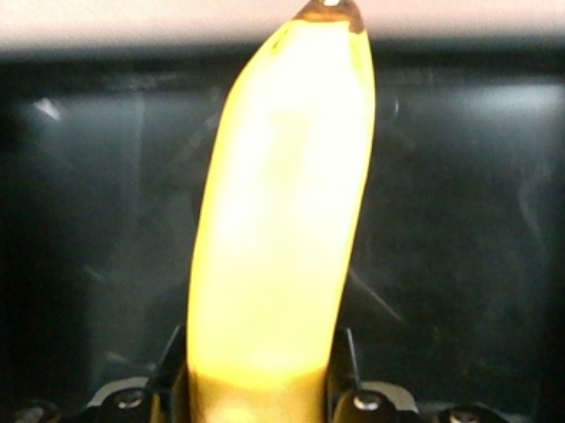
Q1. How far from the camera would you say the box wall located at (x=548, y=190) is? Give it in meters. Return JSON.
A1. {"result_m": 0.242}

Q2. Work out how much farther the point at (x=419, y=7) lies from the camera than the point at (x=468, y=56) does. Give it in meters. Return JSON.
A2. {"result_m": 0.055}

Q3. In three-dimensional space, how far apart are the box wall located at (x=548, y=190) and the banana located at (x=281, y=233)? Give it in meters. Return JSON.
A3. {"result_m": 0.171}

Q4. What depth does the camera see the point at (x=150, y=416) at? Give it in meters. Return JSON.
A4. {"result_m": 0.116}

